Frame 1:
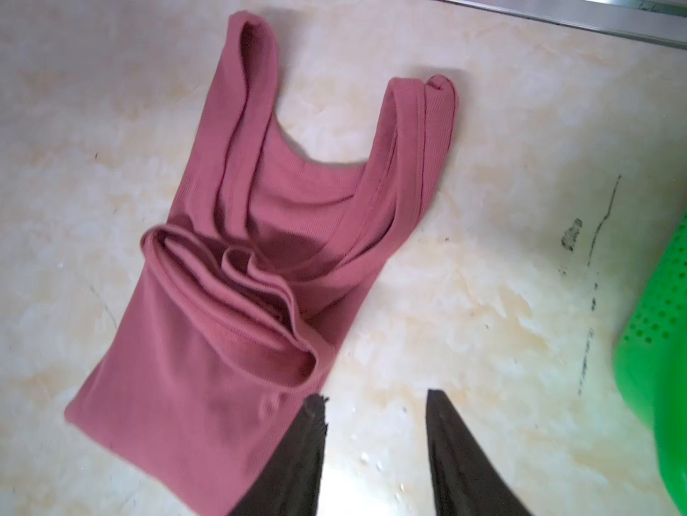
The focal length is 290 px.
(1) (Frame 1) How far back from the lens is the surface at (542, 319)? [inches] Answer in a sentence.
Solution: It's 7.4 in away.
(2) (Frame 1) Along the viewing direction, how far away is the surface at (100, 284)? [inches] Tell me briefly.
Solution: Around 11.3 in.
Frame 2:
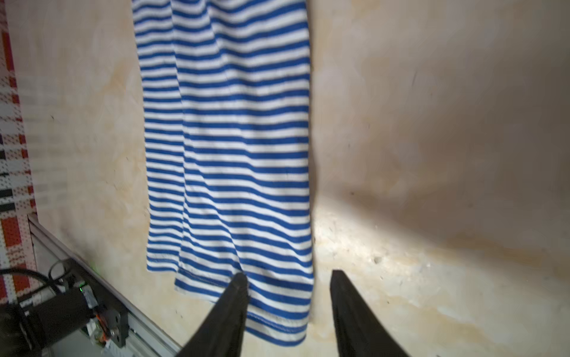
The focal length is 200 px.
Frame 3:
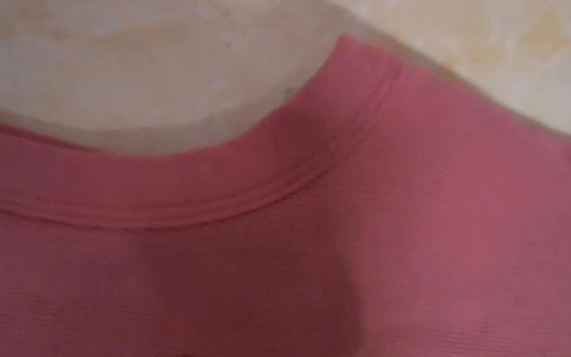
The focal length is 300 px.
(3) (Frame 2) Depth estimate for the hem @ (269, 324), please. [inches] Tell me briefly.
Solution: Maybe 6.4 in.
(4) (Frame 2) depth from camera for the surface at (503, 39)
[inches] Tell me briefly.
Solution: Estimated at 3.5 in.
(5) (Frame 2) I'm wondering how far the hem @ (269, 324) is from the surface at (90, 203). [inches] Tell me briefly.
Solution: Roughly 13.3 in in a straight line.
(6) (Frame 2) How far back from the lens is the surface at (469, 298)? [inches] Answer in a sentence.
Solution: That's 4.3 in.
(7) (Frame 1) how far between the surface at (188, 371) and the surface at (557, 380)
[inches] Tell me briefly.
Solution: 10.8 in or so.
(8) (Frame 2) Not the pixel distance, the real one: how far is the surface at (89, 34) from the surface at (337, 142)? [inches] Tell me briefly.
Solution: Roughly 12.9 in.
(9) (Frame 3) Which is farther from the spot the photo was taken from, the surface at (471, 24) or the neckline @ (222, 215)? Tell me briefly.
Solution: the surface at (471, 24)
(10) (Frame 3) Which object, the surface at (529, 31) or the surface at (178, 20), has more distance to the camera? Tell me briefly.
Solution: Probably the surface at (529, 31).
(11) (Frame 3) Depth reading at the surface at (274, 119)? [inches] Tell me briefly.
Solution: 4.1 in, roughly.
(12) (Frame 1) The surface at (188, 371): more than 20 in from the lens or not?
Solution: No
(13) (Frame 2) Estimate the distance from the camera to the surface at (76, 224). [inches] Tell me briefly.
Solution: About 13.8 in from the camera.
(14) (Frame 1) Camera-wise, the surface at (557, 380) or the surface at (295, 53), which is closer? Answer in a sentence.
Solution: The surface at (557, 380) is nearer.
